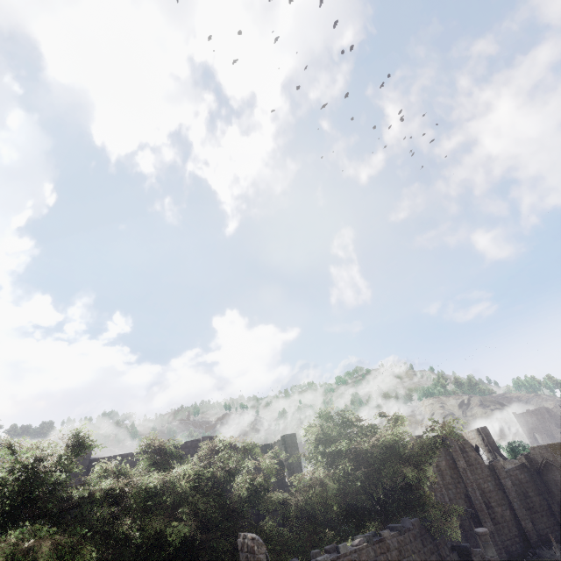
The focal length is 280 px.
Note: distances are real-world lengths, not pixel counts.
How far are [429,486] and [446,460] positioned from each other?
4.10m

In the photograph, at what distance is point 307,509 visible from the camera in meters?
18.4

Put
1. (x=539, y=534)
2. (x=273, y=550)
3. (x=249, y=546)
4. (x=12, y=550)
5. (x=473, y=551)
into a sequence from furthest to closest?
(x=539, y=534) > (x=473, y=551) > (x=273, y=550) > (x=249, y=546) > (x=12, y=550)

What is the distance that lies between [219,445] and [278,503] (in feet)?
16.3

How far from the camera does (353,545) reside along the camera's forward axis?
503 inches

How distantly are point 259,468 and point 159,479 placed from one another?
23.9 m

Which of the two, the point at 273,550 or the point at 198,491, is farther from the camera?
the point at 273,550

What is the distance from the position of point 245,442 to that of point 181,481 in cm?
450

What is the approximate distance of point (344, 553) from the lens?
12008mm

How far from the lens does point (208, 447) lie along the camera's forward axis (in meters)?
18.5

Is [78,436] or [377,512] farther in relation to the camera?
[377,512]

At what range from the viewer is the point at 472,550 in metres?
16.1

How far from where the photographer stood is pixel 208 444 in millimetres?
18703

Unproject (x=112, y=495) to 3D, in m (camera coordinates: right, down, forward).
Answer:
(-6.86, 8.80, 11.47)

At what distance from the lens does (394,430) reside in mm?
17281

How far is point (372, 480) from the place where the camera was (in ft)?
58.7

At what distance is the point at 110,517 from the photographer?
11109 mm

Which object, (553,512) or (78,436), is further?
(553,512)

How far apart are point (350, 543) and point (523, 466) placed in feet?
122

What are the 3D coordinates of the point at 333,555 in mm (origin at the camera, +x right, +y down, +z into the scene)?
(2251, 11664, 11906)

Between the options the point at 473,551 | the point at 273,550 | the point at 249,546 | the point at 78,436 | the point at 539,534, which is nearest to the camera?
the point at 249,546

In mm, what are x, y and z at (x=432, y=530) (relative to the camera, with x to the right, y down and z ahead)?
(8226, 13536, 15172)

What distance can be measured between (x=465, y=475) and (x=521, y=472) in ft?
27.3
